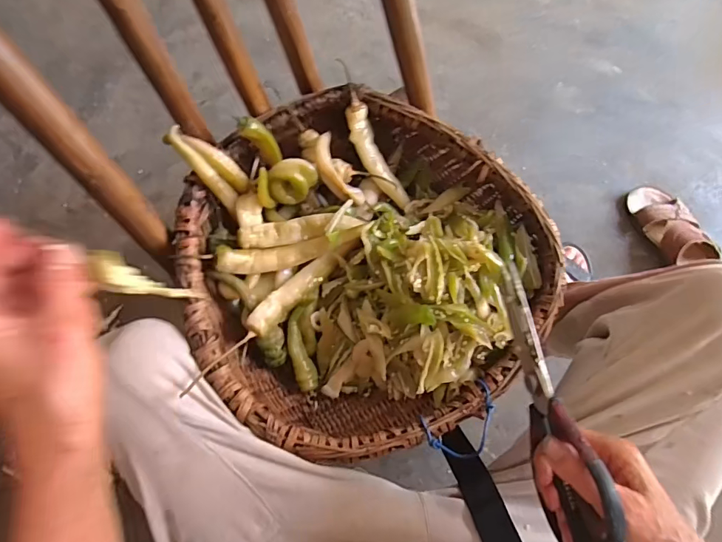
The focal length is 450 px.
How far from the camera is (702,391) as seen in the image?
36.0cm

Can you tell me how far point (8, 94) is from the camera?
332mm

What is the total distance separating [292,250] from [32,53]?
31.99 inches

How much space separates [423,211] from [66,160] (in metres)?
0.335

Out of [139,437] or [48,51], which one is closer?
[139,437]

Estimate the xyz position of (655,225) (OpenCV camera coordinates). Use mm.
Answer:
(561, -86, 819)

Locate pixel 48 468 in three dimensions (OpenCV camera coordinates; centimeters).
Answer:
(-15.7, 10.0, 23.9)

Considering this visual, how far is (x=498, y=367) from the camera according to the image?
0.421 m

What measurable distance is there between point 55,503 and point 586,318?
0.544 meters

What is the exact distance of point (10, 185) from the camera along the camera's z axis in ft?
2.976

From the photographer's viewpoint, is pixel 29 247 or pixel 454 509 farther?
pixel 454 509

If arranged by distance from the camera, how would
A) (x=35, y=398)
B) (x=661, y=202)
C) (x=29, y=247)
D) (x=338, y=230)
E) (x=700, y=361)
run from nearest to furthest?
(x=35, y=398), (x=29, y=247), (x=700, y=361), (x=338, y=230), (x=661, y=202)

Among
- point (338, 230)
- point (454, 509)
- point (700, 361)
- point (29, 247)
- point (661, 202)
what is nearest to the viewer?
point (29, 247)

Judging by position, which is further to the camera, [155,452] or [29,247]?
[155,452]

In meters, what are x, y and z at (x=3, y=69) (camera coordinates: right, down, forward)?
(-0.243, -0.138, 0.325)

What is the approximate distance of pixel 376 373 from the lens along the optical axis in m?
0.470

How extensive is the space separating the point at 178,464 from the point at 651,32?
1.130 m

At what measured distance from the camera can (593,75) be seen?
91.2 centimetres

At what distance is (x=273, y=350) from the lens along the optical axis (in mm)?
480

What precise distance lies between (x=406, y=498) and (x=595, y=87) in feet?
2.895

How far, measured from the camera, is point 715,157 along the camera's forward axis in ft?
2.881

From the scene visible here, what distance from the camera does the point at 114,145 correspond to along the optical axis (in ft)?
2.979

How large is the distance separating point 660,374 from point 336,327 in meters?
0.311
